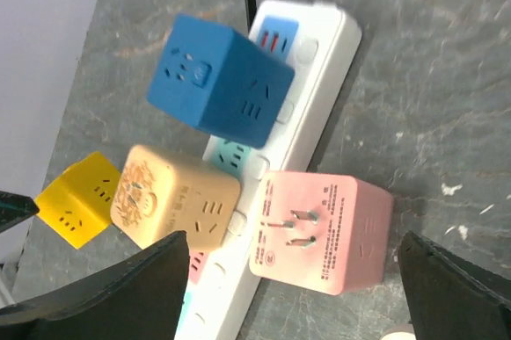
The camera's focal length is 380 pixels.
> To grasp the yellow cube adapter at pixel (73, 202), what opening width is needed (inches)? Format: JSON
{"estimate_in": 3.1}
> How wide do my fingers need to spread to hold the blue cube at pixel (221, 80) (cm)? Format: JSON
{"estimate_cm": 5.6}
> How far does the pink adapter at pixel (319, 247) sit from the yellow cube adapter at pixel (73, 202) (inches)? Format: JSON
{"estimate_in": 10.1}
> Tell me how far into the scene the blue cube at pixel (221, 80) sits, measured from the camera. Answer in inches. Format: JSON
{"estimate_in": 8.3}
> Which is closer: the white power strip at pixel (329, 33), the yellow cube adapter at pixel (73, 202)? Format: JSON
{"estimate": "white power strip"}
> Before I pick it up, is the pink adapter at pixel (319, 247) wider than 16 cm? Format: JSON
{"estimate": false}
